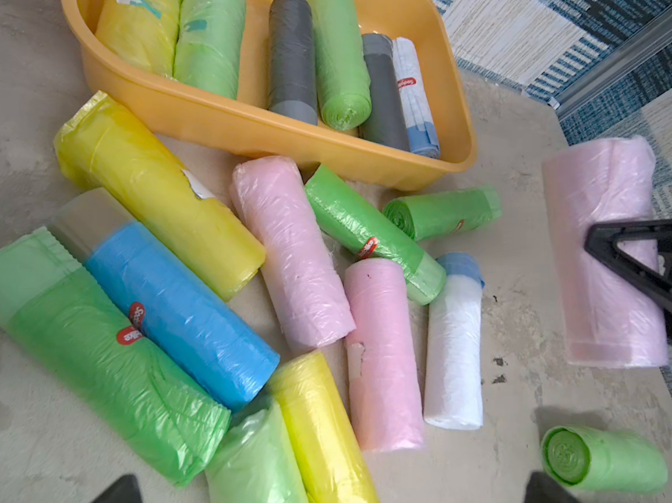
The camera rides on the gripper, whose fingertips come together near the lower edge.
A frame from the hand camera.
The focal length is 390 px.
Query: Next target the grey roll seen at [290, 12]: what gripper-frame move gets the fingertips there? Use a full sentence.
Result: The arm brings its fingertips to the grey roll seen at [290, 12] by translating the gripper 1.6 inches left, 4.8 inches up and 13.7 inches forward.
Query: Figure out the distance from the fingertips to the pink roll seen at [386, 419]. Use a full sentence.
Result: The pink roll seen at [386, 419] is located 7.0 inches from the end effector's fingertips.
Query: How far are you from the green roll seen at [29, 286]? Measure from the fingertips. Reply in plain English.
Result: Distance from the fingertips to the green roll seen at [29, 286]: 7.1 inches.
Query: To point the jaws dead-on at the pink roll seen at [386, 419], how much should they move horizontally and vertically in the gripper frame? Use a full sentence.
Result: To line the gripper up with the pink roll seen at [386, 419] in its own frame, it should move 1.4 inches right and 4.6 inches down.
